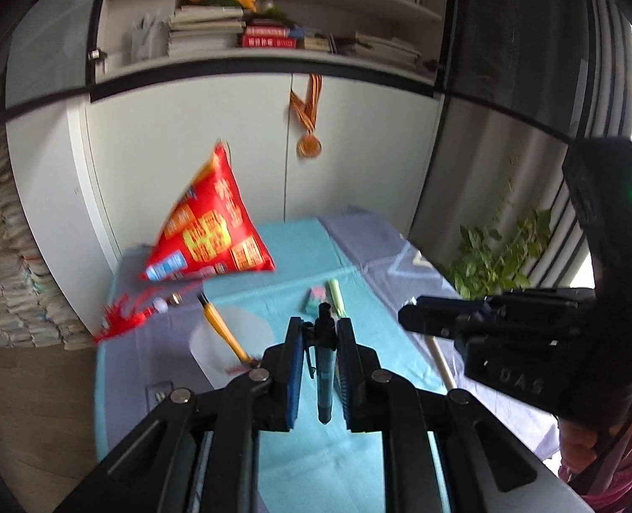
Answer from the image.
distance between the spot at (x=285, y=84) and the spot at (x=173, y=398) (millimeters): 651
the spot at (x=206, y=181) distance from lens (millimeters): 325
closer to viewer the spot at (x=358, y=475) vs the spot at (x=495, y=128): spot at (x=358, y=475)
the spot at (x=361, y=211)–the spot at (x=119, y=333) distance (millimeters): 566
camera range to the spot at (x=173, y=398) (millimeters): 62
